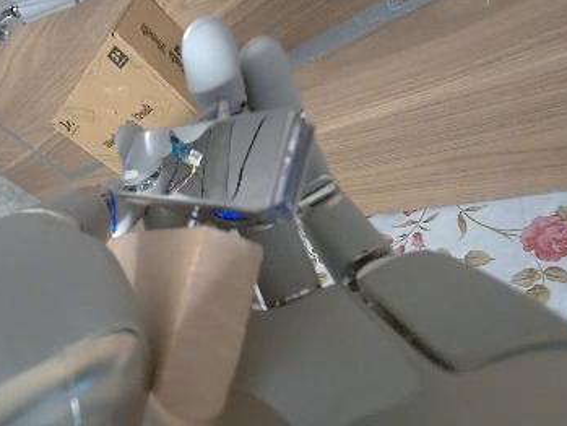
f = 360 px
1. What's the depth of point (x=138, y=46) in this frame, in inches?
Point (x=138, y=46) sits about 12.7 in away.
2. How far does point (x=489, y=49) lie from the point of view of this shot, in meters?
0.356 m from the camera.
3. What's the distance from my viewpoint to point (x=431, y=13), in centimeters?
About 33.7 cm.
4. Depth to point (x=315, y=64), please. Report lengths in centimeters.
Close to 38.7 cm.
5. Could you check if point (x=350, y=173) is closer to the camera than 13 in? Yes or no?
no
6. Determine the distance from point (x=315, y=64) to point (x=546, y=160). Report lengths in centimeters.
That's roughly 24.8 cm.
